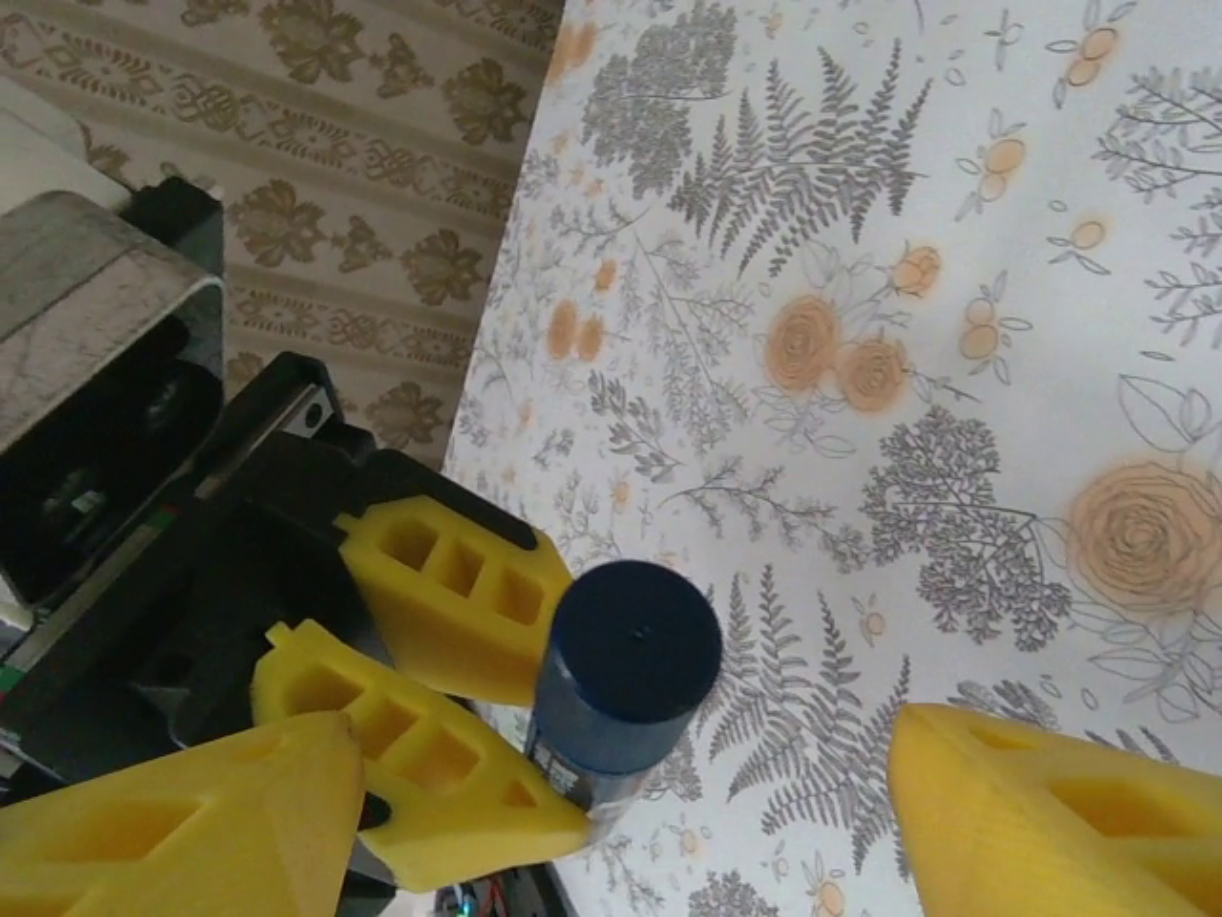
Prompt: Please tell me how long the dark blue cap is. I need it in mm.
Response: 32 mm

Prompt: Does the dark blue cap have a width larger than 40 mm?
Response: Nope

